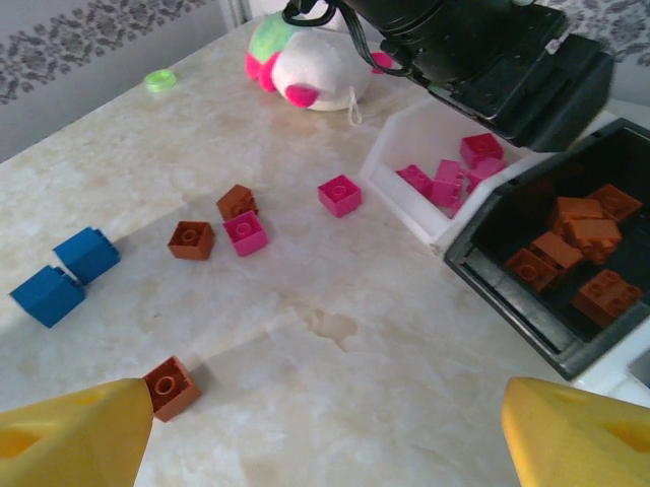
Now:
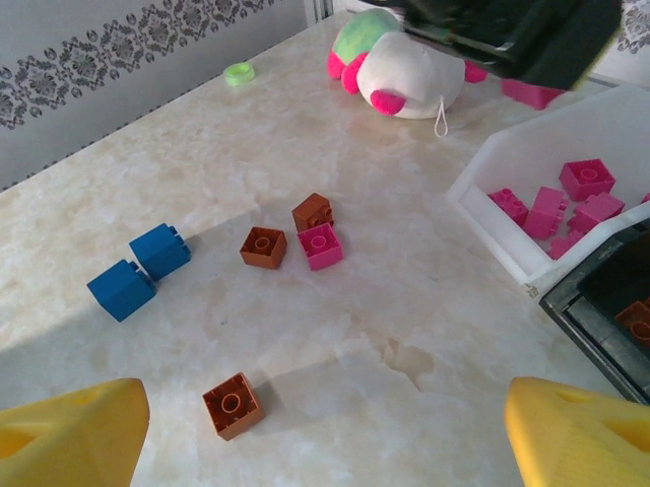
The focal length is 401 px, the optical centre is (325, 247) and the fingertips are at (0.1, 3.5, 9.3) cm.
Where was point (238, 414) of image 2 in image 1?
[173, 394]
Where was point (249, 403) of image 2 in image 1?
[182, 383]
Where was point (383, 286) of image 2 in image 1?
[307, 264]
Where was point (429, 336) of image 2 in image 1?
[351, 303]
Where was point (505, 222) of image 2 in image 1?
[411, 193]
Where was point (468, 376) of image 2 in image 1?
[388, 333]
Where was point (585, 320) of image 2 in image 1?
[479, 268]
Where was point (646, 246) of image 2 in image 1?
[522, 198]
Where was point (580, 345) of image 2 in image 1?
[478, 291]
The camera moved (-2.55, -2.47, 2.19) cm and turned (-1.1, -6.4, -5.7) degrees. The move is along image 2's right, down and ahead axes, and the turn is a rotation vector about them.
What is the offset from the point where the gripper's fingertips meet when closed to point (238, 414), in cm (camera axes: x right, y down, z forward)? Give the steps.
In image 1: (173, 394)
Lens distortion: small
Corrected for the turn = (173, 394) rotated by (1.1, 6.4, 5.7) degrees = (210, 367)
Parallax in y = 367 - 414 = -47 px
Pixels from centre = 367 - 247 = 120 px
Depth = (focal length · move down - pixels from centre · move ahead) / parallax = (401 · (-2.47) - 120 · 2.19) / (-47) = (-990.47 - 262.8) / (-47) = -1253.27 / (-47) = 26.7 cm
Right of the camera = (x - centre x) · depth / focal length = (238 - 325) · 26.7 / 401 = -5.8 cm
Down from the camera = (y - centre y) · depth / focal length = (414 - 247) · 26.7 / 401 = 11.1 cm
From the fingertips = (right, down, depth) - fingertips = (-5.8, 11.1, 26.7) - (0.1, 3.5, 9.3) = (-5.9, 7.6, 17.4) cm
Would the fingertips close on that exact spot? no
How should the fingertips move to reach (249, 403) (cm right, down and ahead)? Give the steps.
In image 1: (182, 383)
Lens distortion: small
Corrected for the turn = (182, 383) rotated by (1.1, 6.4, 5.7) degrees = (220, 358)
Parallax in y = 358 - 403 = -45 px
Pixels from centre = 358 - 247 = 111 px
Depth = (focal length · move down - pixels from centre · move ahead) / parallax = (401 · (-2.47) - 111 · 2.19) / (-45) = (-990.47 - 243.09) / (-45) = -1233.56 / (-45) = 27.4 cm
Right of the camera = (x - centre x) · depth / focal length = (249 - 325) · 27.4 / 401 = -5.2 cm
Down from the camera = (y - centre y) · depth / focal length = (403 - 247) · 27.4 / 401 = 10.7 cm
From the fingertips = (right, down, depth) - fingertips = (-5.2, 10.7, 27.4) - (0.1, 3.5, 9.3) = (-5.3, 7.2, 18.1) cm
Would the fingertips close on that exact spot? no
